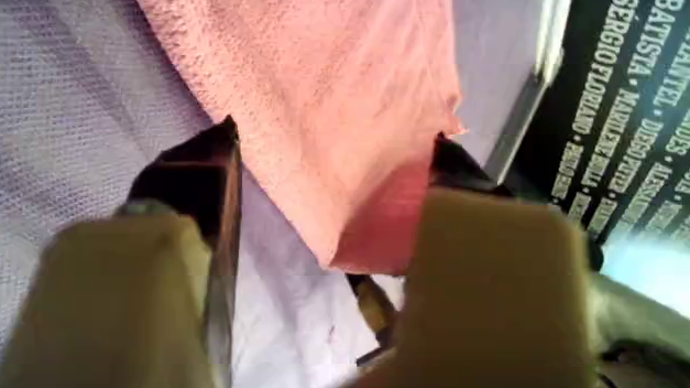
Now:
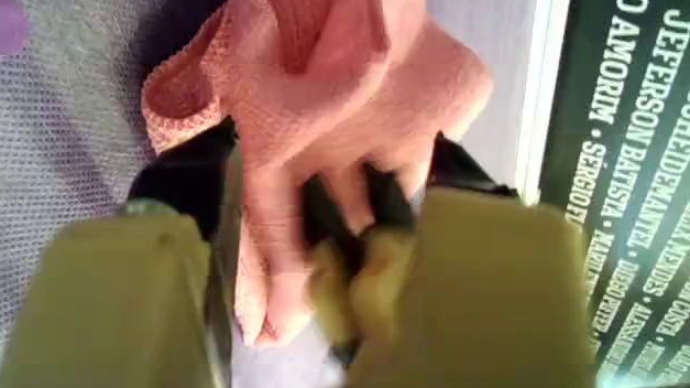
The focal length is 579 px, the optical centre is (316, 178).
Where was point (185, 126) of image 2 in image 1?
out of view
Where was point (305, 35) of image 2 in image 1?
out of view
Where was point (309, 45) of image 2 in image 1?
out of view
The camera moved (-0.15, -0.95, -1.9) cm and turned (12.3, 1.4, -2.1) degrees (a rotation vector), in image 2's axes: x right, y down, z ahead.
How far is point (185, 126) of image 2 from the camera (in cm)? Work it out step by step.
Same point in image 1: out of view, so can't triangulate
Depth by eye ~ 13.4 cm
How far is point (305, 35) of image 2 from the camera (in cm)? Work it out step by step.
Same point in image 1: out of view, so can't triangulate
Depth by eye ~ 18.1 cm
